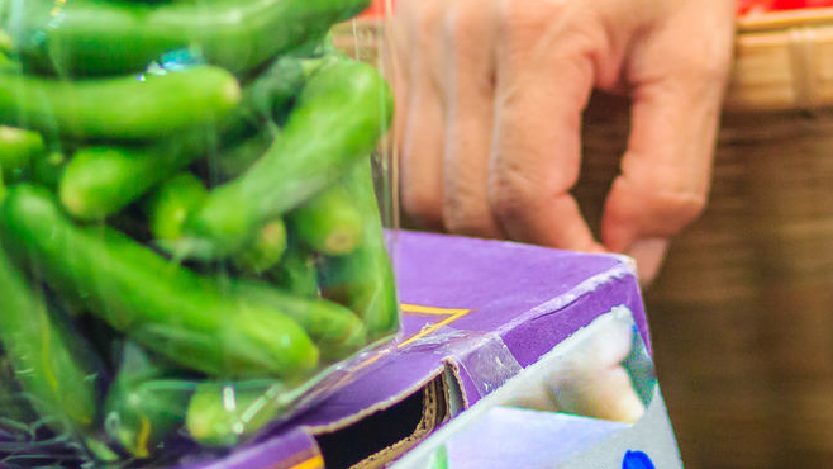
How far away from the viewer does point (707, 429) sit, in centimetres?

76.8 cm

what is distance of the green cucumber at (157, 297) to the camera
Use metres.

0.495 m

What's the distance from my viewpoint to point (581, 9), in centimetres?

64.9 cm

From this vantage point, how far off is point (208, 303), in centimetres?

49.7 cm

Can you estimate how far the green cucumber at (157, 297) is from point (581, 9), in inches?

8.3 in

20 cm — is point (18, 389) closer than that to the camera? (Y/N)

N

